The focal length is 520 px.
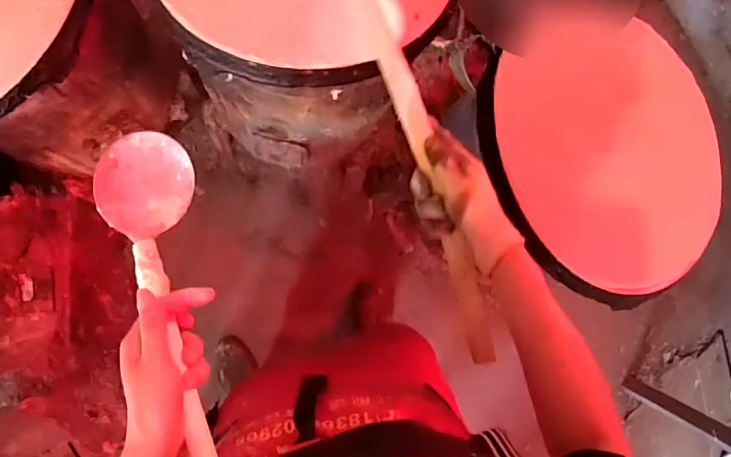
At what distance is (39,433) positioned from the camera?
0.832m

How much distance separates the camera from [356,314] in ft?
4.329

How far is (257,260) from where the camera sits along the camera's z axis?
138.0 cm

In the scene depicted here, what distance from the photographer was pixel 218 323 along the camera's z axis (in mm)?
1392

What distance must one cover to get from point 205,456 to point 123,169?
265 millimetres

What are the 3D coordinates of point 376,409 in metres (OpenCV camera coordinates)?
(0.014, 0.161, 0.451)

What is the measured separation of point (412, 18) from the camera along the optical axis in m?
0.567

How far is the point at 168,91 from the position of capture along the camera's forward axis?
0.965 m

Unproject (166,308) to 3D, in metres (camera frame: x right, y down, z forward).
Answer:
(-0.155, 0.063, 0.383)

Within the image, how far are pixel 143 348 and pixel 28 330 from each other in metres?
0.658

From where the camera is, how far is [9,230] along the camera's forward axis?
0.802 meters

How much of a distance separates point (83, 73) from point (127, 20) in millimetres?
145

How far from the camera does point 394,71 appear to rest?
21.74 inches

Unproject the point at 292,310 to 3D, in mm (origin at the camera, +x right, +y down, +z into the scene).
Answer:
(-194, 220, 1380)

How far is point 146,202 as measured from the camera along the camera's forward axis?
0.457 meters
